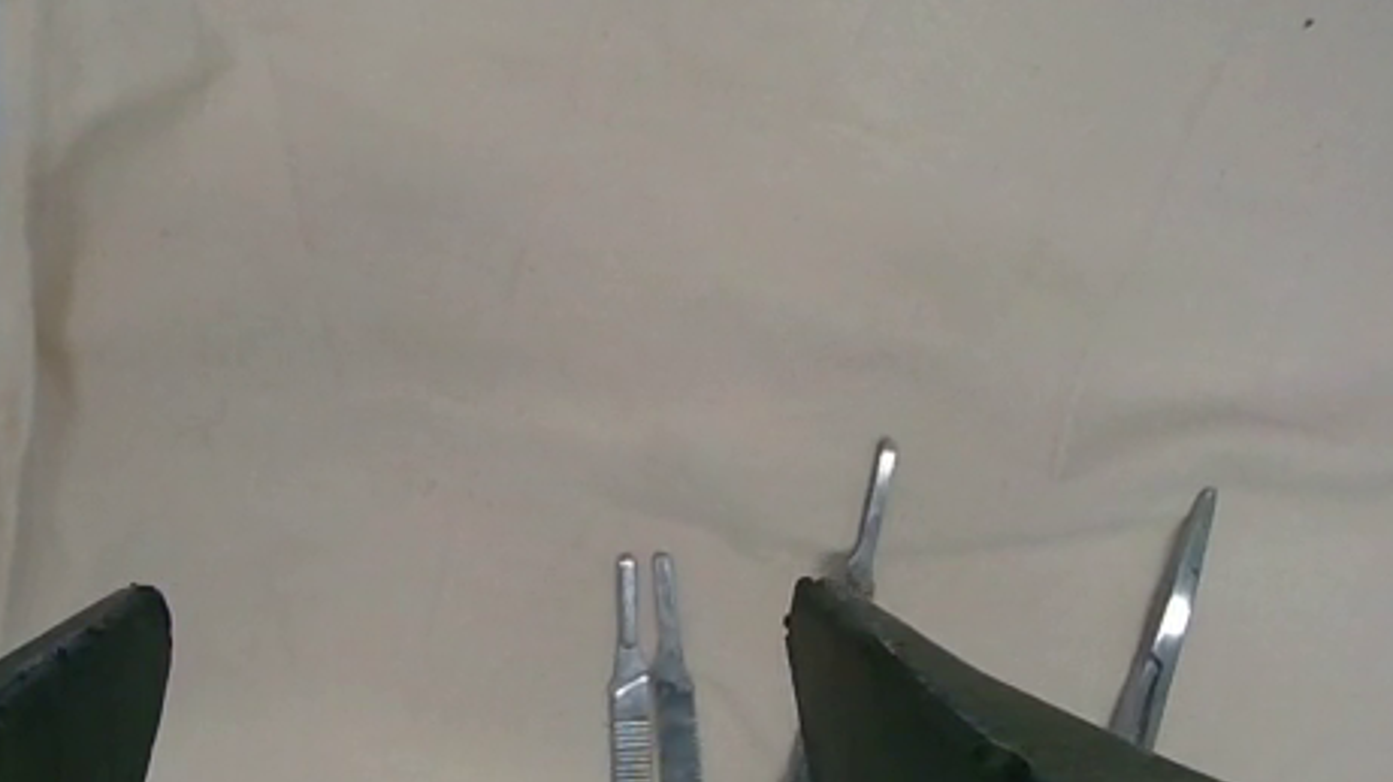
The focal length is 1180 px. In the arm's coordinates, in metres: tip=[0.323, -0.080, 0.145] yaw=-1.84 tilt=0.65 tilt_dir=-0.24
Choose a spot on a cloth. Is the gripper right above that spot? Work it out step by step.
Cloth: at (575, 101)
Spot straight below the gripper: (512, 405)
Gap right in the image ≈ 0.014 m
Gap up in the image ≈ 0.069 m
Image right, in the arm's axes = (cos(yaw), sin(yaw)) = (cos(-1.84), sin(-1.84)) = (-0.266, -0.964)
Image up, in the arm's axes = (-sin(yaw), cos(yaw)) = (0.964, -0.266)
Move = gap right × image right + gap up × image up = 0.014 × (-0.266, -0.964) + 0.069 × (0.964, -0.266) = (0.063, -0.032) m
Target = tip + move = (0.323, -0.080) + (0.063, -0.032) = (0.386, -0.112) m
Distance to move = √(0.063² + (-0.032)²) = 0.071 m
Lined up (within 0.02 m)? 0.071 ≥ 0.02, so no
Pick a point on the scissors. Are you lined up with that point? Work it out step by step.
Scissors: at (1146, 689)
Spot straight below the gripper: (512, 405)
Gap right in the image ≈ 0.159 m
Gap up in the image ≈ -0.071 m
Image right, in the arm's axes = (cos(yaw), sin(yaw)) = (cos(-1.84), sin(-1.84)) = (-0.266, -0.964)
Image up, in the arm's axes = (-sin(yaw), cos(yaw)) = (0.964, -0.266)
Move = gap right × image right + gap up × image up = 0.159 × (-0.266, -0.964) + (-0.071) × (0.964, -0.266) = (-0.111, -0.134) m
Target = tip + move = (0.323, -0.080) + (-0.111, -0.134) = (0.212, -0.214) m
Distance to move = √((-0.111)² + (-0.134)²) = 0.174 m
Lined up (within 0.02 m)? 0.174 ≥ 0.02, so no
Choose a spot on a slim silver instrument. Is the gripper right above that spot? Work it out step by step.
Slim silver instrument: at (630, 698)
Spot straight below the gripper: (512, 405)
Gap right in the image ≈ 0.029 m
Gap up in the image ≈ -0.074 m
Image right, in the arm's axes = (cos(yaw), sin(yaw)) = (cos(-1.84), sin(-1.84)) = (-0.266, -0.964)
Image up, in the arm's axes = (-sin(yaw), cos(yaw)) = (0.964, -0.266)
Move = gap right × image right + gap up × image up = 0.029 × (-0.266, -0.964) + (-0.074) × (0.964, -0.266) = (-0.079, -0.008) m
Target = tip + move = (0.323, -0.080) + (-0.079, -0.008) = (0.244, -0.088) m
Distance to move = √((-0.079)² + (-0.008)²) = 0.079 m
Lined up (within 0.02 m)? 0.079 ≥ 0.02, so no
